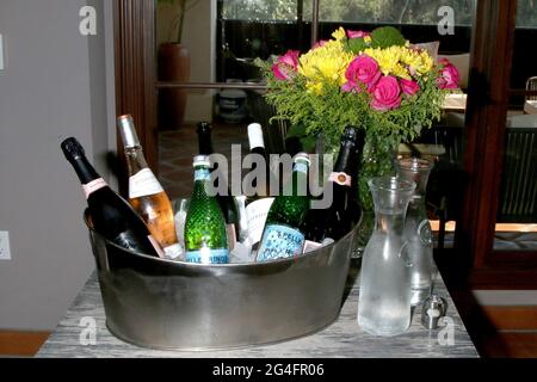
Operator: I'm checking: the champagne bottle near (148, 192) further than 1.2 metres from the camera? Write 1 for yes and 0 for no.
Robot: 1
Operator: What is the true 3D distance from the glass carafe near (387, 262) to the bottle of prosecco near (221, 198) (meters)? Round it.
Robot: 0.4 metres.
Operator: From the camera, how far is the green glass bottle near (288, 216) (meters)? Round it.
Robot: 1.9 metres.
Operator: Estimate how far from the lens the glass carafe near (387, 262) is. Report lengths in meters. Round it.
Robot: 1.8 metres.
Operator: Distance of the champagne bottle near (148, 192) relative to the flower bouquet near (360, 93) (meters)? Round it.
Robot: 0.4 metres.
